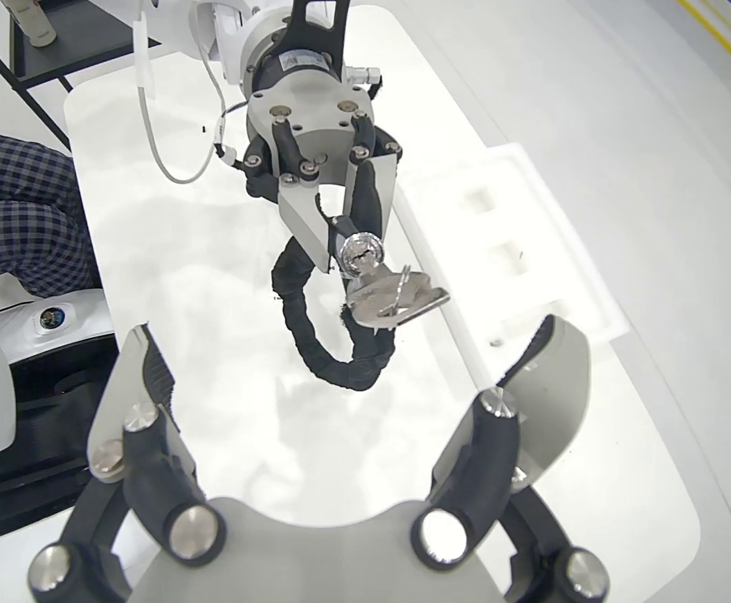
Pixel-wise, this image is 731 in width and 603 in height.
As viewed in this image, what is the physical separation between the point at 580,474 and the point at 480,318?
0.23 m

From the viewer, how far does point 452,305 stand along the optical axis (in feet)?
1.40

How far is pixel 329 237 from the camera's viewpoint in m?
0.15

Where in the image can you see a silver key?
(393,296)

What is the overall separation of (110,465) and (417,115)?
59.7 centimetres

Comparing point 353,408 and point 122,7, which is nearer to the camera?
point 122,7

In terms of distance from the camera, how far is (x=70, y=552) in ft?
0.18

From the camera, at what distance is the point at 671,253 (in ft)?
4.24

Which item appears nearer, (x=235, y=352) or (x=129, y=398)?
(x=129, y=398)

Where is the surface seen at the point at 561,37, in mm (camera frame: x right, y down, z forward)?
(949, -1276, 1585)

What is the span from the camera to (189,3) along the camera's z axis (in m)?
0.23

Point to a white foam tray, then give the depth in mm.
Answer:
(509,230), 468 mm

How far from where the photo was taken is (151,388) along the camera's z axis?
8.7 centimetres

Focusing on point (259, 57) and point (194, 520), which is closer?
point (194, 520)

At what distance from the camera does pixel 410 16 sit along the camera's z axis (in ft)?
4.87

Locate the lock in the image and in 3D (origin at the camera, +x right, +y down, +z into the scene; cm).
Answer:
(361, 254), at (-0.2, -2.0, 14.1)

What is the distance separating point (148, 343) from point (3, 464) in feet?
2.59

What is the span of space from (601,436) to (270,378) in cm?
43.3

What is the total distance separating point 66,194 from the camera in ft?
1.88

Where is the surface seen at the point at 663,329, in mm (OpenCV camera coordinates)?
(1044, 98, 1186)
